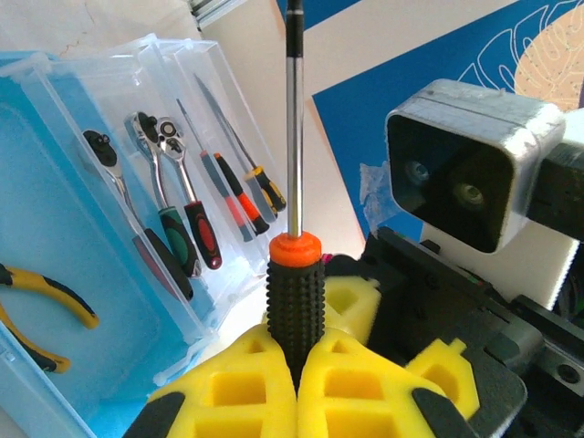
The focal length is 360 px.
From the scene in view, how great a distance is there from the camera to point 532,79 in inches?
22.27

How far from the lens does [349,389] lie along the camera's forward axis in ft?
0.234

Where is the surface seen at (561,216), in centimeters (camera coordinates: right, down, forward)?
(7.4, 0.0, 9.8)

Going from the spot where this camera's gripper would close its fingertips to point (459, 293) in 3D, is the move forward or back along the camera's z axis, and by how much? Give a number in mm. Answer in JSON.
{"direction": "forward", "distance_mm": 33}

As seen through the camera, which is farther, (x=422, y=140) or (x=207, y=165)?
(x=207, y=165)

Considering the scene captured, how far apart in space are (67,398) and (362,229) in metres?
0.558

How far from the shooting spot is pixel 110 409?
0.922 ft

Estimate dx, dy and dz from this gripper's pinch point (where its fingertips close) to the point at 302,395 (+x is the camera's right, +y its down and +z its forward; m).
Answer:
(0.000, -0.004, -0.032)

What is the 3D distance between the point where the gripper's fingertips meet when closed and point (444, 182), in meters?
0.068

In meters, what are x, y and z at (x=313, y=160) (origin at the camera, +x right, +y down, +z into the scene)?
(0.041, -0.115, 0.707)

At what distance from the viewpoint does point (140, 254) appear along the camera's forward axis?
273mm

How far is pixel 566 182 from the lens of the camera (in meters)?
0.090

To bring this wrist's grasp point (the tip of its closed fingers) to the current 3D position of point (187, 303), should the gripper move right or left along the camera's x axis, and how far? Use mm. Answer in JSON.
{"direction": "left", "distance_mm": 85}

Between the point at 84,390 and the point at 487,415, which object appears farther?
the point at 84,390

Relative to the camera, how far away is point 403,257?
0.143m

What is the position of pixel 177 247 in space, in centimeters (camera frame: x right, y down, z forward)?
(-9.6, 2.4, 29.9)

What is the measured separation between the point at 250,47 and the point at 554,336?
27.48 inches

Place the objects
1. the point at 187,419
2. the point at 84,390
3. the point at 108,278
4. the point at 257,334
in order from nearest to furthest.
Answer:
the point at 187,419 < the point at 257,334 < the point at 84,390 < the point at 108,278

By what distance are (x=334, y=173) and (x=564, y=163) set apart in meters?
0.620

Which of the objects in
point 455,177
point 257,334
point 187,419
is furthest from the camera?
point 455,177

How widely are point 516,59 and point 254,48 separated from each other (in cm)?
45.3

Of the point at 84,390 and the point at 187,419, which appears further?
the point at 84,390

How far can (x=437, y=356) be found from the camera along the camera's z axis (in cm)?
10.6

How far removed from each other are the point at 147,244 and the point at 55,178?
11.8cm

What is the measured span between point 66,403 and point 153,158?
0.621ft

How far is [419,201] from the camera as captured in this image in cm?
12.9

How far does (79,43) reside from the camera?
381 millimetres
